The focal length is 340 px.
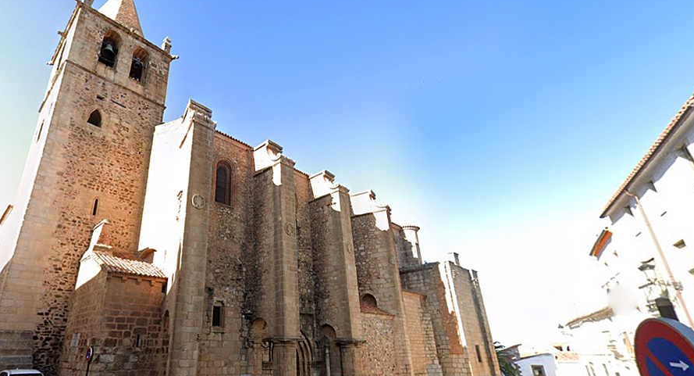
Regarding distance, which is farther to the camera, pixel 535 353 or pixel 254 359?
pixel 535 353

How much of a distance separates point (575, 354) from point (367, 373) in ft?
47.6

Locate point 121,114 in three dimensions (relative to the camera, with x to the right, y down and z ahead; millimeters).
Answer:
(-11139, -3572, 16006)

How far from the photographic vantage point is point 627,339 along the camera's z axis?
11481 millimetres

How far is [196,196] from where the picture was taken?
11.6 meters

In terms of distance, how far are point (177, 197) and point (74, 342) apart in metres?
5.64

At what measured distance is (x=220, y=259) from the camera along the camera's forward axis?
1310cm

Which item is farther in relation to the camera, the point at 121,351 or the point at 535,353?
the point at 535,353

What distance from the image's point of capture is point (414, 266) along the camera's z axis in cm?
2194

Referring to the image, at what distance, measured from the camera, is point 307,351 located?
553 inches

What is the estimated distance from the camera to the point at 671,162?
9.66 meters

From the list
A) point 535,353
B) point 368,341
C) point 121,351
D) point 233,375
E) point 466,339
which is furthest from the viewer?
point 535,353

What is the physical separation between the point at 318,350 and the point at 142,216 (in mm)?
9944

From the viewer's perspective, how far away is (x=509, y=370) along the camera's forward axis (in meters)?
32.1

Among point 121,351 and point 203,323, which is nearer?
point 121,351

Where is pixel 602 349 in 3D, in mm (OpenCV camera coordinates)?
(9955, 6390, 13990)

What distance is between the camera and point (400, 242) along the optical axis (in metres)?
24.6

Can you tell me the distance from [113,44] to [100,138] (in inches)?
249

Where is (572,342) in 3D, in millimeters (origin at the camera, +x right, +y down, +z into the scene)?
(12089, 8446, 19121)

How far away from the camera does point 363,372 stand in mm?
13946

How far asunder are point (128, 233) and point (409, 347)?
1390 centimetres

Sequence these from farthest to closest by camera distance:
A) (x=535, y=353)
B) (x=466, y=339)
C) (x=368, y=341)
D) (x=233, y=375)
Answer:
(x=535, y=353) > (x=466, y=339) > (x=368, y=341) > (x=233, y=375)

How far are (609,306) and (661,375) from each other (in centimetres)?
1319
